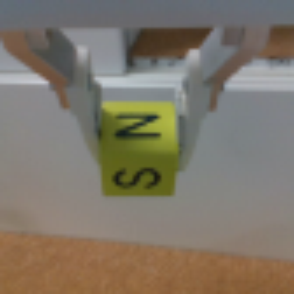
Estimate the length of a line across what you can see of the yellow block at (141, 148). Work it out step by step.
Actual span ≈ 3.7 cm
Edges: (99, 148), (176, 148)
Apparent span = 176 - 99 = 77 px
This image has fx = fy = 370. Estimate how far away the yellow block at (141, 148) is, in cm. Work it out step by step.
Distance = focal length · actual span / apparent span = 370 · 3.7 / 77 = 17.8 cm
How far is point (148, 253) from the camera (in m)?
0.496
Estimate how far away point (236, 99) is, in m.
0.360
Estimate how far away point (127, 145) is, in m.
0.176
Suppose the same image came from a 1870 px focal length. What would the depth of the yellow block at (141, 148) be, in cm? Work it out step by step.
Distance = focal length · actual span / apparent span = 1870 · 3.7 / 77 = 89.9 cm
